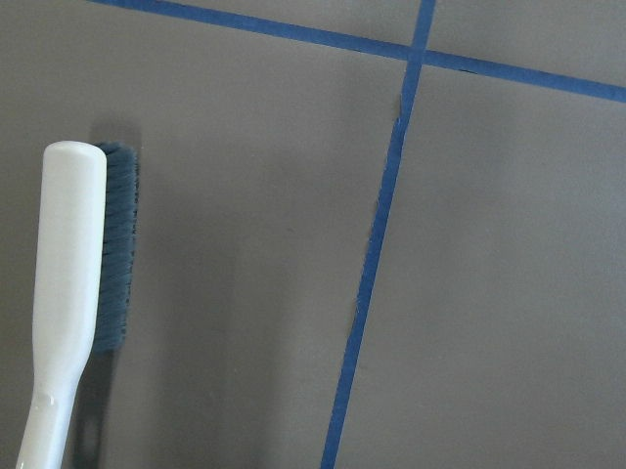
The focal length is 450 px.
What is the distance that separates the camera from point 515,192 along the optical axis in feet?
1.038

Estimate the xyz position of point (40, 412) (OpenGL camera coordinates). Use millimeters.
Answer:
(-174, -115, -287)

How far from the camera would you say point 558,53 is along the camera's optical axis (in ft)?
1.019

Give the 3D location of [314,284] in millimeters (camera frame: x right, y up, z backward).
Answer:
(0, -38, -328)

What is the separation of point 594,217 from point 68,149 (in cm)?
35.0

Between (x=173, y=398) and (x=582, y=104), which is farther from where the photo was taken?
(x=173, y=398)

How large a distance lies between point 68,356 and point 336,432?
0.191m

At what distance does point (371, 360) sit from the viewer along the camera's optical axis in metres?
0.327

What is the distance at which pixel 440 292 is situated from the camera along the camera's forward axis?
322mm

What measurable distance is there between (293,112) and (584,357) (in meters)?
0.269

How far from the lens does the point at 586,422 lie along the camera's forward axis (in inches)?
12.62

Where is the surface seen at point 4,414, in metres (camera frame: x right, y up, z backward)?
(-0.238, -0.140, -0.346)

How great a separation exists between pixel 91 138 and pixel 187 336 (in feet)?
0.533

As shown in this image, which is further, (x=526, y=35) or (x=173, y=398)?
(x=173, y=398)

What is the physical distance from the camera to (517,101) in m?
0.314

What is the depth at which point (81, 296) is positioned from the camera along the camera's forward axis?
0.289 metres

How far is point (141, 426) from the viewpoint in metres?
0.340

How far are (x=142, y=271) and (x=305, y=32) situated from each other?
20.9 centimetres

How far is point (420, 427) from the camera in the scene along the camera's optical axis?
0.327 metres

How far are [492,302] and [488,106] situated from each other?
5.43 inches
